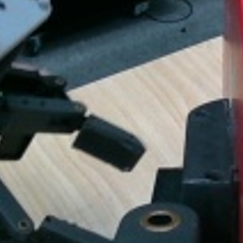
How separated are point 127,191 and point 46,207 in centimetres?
6.0

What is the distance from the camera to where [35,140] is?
0.453 metres

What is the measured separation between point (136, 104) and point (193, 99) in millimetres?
54

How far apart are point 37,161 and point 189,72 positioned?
174 millimetres

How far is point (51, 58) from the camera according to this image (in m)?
1.692

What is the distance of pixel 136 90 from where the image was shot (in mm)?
491

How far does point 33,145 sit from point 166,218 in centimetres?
38.4

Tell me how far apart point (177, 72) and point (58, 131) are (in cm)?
23.2

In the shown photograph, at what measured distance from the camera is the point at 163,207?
74 millimetres

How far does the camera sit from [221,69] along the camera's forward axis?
498 mm

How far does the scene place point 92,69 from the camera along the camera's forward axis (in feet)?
5.290

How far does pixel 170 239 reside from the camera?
0.066 meters

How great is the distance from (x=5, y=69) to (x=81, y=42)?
151.9cm

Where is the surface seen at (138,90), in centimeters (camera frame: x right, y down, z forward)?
(1.9, -3.0, 49.0)

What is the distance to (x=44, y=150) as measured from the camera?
0.441m

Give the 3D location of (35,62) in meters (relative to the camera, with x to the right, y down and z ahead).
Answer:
(-0.265, -0.189, 1.673)

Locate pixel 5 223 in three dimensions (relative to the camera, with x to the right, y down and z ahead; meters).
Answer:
(-0.049, 0.044, 0.231)

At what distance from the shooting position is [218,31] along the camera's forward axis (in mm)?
1714
